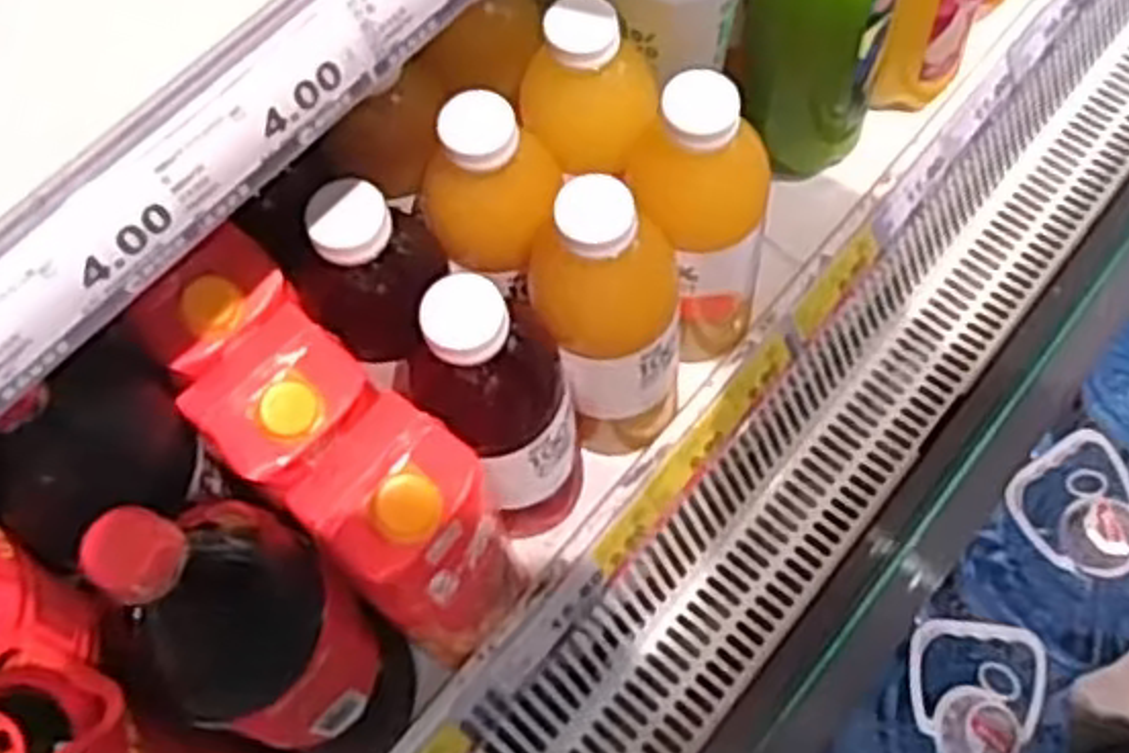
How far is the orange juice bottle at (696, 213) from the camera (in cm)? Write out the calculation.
Edges: (668, 78), (749, 331)
Real size ≈ 15.5 cm
Size in pixels = √((749 - 668)² + (331 - 78)²) = 266 px
Focal length ≈ 1190 px
Depth = focal length · real size / size in pixels = 1190 · 15.5 / 266 = 69.3 cm
